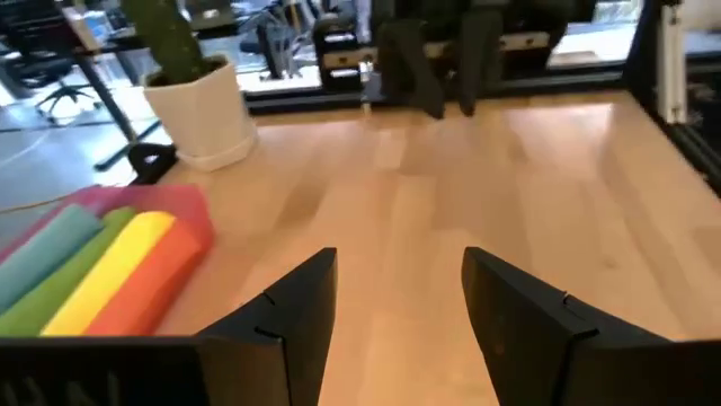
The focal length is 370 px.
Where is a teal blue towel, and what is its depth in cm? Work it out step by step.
Location: (71, 229)
Opposite edges: (27, 241), (53, 270)
Span in the image = √((53 − 27)² + (270 − 241)²) = 39 px
Actual span ≈ 3.9 cm
Depth = focal length × actual span / span in the image = 370 × 3.9 / 39 = 37.0 cm
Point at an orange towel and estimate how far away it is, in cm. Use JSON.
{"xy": [131, 315], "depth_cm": 32.3}
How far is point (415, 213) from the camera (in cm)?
42.0
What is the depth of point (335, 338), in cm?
31.4
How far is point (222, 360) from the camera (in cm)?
3.9
